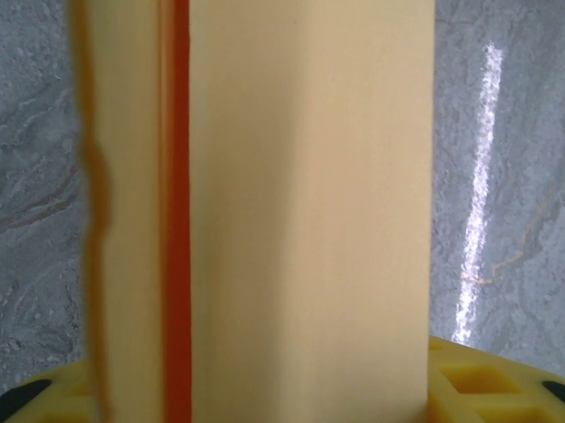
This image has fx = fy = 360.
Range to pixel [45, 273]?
Close to 16.7 cm.
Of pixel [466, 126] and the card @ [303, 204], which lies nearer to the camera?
The card @ [303, 204] is nearer.
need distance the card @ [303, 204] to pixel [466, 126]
Best guess: 13.1 cm.
